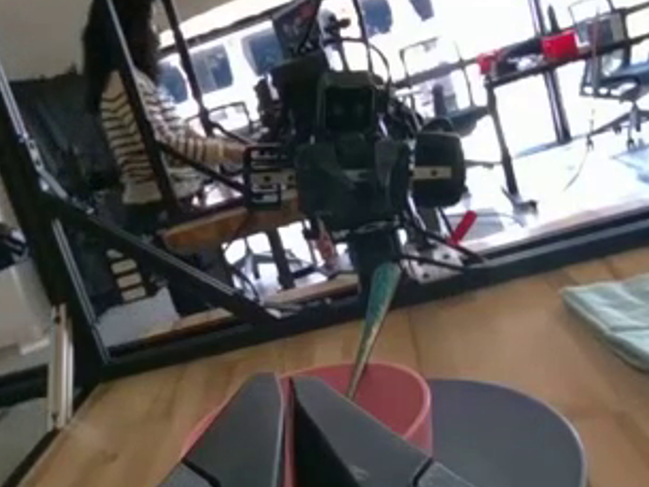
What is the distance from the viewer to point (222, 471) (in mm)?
71

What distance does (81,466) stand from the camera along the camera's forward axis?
607 mm

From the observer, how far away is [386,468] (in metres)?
0.07

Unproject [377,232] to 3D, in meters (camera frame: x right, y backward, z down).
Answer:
(0.038, -0.536, -0.007)

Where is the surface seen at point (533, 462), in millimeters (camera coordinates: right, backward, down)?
(117, -403, 125)

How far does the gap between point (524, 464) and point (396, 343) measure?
273 mm

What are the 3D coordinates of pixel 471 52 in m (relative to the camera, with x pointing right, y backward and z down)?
(0.936, -4.757, -1.244)

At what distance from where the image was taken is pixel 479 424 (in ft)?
1.48

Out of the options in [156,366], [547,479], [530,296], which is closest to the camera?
[547,479]

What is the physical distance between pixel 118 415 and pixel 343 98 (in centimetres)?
40.1

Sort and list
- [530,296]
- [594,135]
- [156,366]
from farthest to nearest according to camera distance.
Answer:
[594,135] > [156,366] > [530,296]

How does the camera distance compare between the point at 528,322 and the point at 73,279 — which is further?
the point at 73,279

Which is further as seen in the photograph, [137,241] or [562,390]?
[137,241]

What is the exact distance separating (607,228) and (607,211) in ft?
0.17

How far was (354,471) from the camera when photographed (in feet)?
0.24

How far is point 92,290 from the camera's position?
0.86 meters

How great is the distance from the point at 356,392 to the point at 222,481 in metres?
0.36

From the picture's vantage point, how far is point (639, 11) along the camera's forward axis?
4.17 metres

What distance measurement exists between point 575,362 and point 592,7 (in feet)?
14.42

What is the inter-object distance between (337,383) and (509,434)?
0.11m

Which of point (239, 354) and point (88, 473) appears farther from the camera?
point (239, 354)

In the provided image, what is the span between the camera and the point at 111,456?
615mm

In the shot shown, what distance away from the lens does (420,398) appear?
1.270 ft
